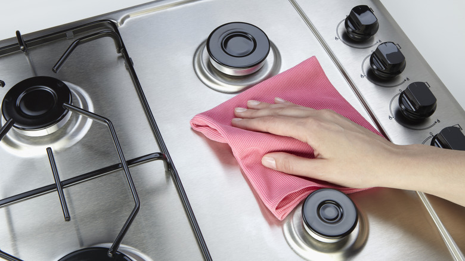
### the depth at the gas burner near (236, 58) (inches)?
about 31.0 inches

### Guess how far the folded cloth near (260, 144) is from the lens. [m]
about 0.716 metres

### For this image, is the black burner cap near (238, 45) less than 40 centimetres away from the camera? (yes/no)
no

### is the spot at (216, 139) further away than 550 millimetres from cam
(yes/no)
yes

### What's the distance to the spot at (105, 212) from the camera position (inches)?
about 27.5 inches

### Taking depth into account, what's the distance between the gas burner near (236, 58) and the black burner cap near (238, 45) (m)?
about 0.023 metres

